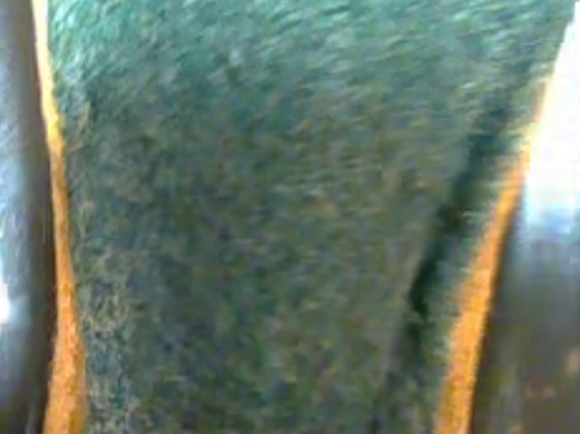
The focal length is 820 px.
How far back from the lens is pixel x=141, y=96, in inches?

3.4

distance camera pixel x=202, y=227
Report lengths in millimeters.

85

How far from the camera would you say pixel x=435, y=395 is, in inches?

3.5

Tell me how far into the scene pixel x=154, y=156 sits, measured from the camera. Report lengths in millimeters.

86

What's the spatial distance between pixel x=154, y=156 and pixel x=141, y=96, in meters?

0.007

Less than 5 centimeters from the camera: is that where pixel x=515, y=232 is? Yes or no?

No.

